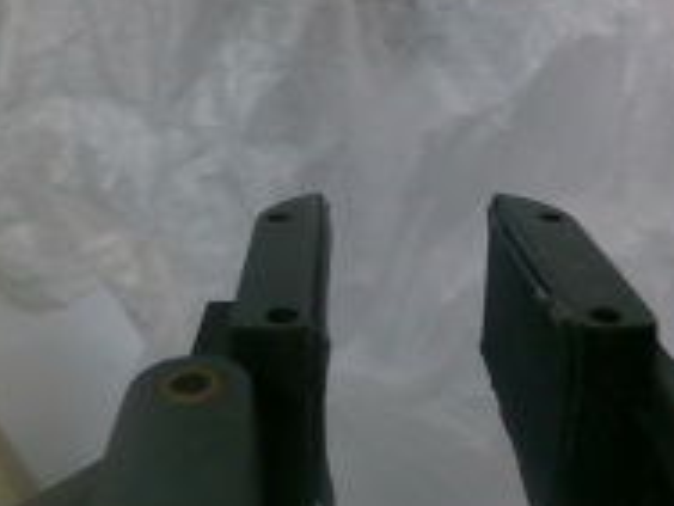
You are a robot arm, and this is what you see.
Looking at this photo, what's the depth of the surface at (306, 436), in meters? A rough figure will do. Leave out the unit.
0.08

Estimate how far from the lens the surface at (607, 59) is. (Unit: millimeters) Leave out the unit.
159

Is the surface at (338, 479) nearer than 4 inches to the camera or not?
no

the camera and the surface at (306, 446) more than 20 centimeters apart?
no

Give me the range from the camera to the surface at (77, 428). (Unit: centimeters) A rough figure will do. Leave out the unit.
24

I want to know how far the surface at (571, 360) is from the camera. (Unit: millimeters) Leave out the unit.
75

